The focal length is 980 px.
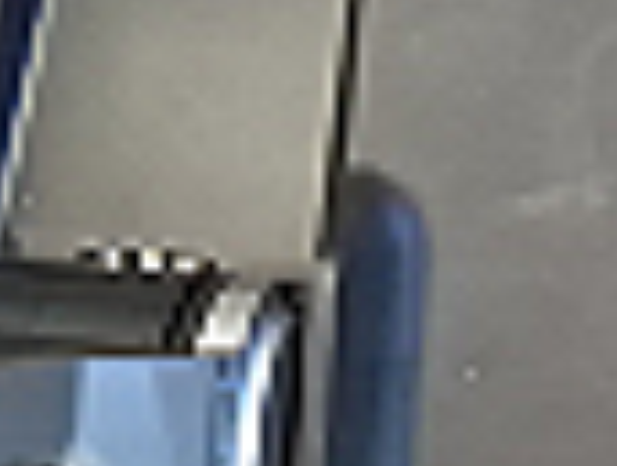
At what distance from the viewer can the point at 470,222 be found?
412 mm

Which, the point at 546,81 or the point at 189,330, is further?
the point at 546,81

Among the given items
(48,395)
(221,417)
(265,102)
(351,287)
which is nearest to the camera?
(48,395)

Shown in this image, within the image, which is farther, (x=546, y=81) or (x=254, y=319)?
(x=546, y=81)

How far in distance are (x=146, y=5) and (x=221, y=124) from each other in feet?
0.28

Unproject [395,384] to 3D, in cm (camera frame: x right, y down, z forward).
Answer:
(3.2, 5.9, 39.5)

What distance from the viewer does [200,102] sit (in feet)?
1.64

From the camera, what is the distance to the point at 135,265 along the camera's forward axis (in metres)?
0.48

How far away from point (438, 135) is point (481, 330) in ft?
0.27

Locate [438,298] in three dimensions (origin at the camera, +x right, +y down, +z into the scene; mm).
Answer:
(49, 26, 407)

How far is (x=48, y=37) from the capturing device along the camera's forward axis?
0.53 meters

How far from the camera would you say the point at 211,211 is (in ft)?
1.59

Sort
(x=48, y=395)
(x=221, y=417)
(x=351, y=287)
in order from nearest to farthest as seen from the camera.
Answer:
1. (x=48, y=395)
2. (x=221, y=417)
3. (x=351, y=287)

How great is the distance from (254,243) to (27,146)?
0.14 meters

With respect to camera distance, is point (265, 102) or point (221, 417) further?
point (265, 102)

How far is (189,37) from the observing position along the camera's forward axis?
1.676 feet

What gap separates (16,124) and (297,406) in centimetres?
23.9

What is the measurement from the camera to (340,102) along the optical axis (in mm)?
458

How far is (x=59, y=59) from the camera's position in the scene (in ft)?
1.71

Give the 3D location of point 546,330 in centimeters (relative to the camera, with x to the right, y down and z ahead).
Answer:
(8.8, 3.7, 40.0)

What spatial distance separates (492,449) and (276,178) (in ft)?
0.53

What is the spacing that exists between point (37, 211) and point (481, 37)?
23.4 cm

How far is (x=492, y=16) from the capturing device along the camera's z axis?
0.43 metres
